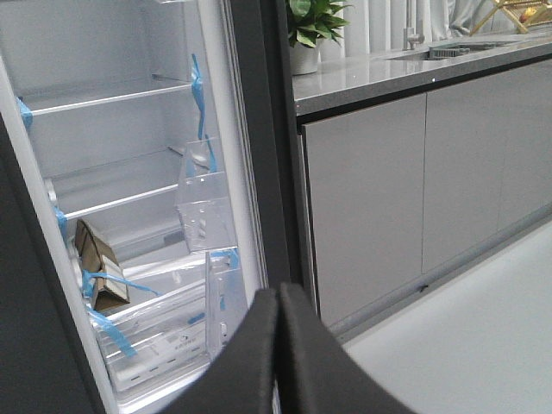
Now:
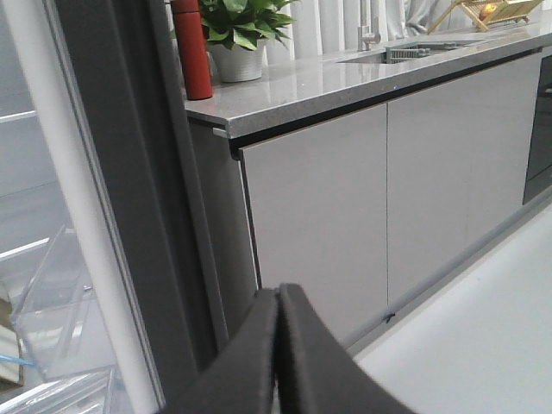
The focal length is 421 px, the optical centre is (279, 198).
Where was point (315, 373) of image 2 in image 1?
on the gripper
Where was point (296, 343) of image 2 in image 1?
on the gripper
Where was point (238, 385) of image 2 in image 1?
on the gripper
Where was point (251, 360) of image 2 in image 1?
on the gripper
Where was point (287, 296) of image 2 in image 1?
on the gripper
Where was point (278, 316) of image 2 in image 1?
on the gripper
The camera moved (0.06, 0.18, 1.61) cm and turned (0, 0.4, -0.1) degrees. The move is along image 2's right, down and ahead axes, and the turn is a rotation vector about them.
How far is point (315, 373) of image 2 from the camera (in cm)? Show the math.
In image 1: it moves with the camera, so can't triangulate
Depth by eye ≈ 7.2 cm
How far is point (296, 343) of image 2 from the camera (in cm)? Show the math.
In image 1: it moves with the camera, so can't triangulate
Depth by eye ≈ 8.4 cm
